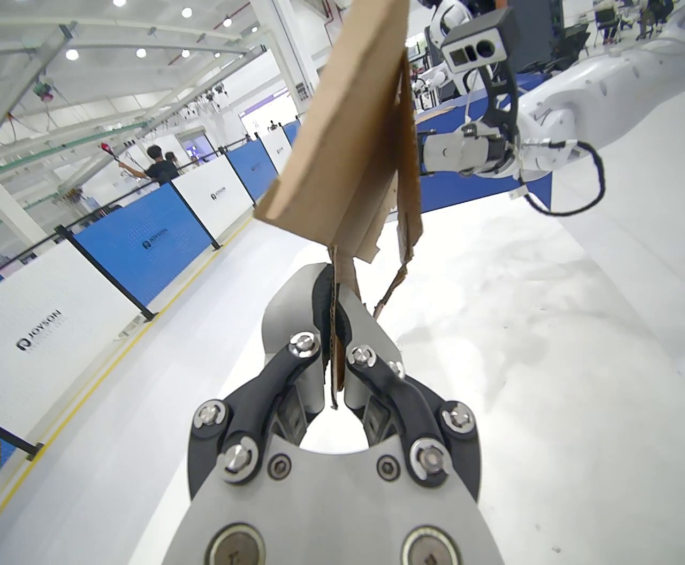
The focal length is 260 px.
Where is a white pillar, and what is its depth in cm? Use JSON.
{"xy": [289, 47], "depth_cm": 522.1}
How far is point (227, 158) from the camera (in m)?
4.01
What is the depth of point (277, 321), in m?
0.10
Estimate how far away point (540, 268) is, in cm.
37.3
